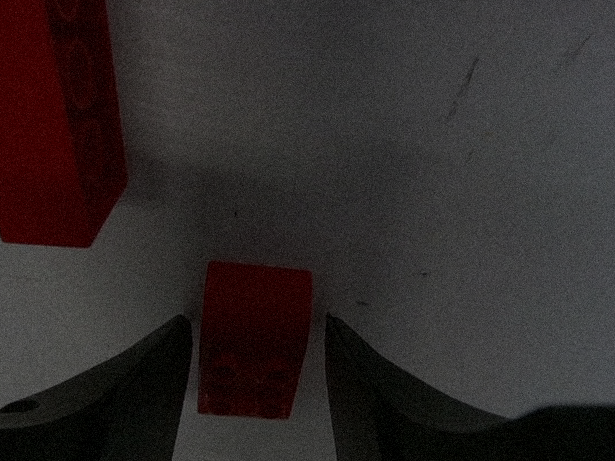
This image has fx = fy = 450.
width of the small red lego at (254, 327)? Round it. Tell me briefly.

Maybe 0.03m.

